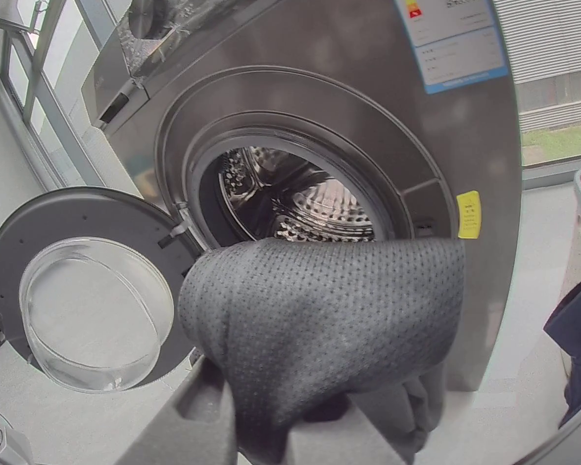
**i need the depth for the spot at column 358, row 79
1. 7.3 inches 2. 4.9 inches**
1.

**please estimate depth for the spot at column 384, row 11
1. 3.5 inches 2. 1.4 inches 3. 5.5 inches 4. 2.2 inches**
3.

**If I'm looking through this camera, how far away is the drum seen at column 292, row 193?
1. 27.8 inches 2. 15.5 inches**
1.

**Estimate how far the drum seen at column 292, row 193 lies from the spot at column 255, row 86 in the physical scene.
1. 18.9 inches 2. 10.8 inches**
1.

**Please give distance of the spot at column 384, row 11 from the spot at column 92, row 90.
1. 87.4 inches 2. 8.2 inches 3. 18.1 inches 4. 39.8 inches**
3.

**Can you tell if the spot at column 31, row 191 is closer to the camera than the spot at column 255, row 86?
1. No 2. Yes**
1.

**Is the spot at column 92, row 90 more remote from the camera than the spot at column 141, row 49?
1. No 2. Yes**
2.

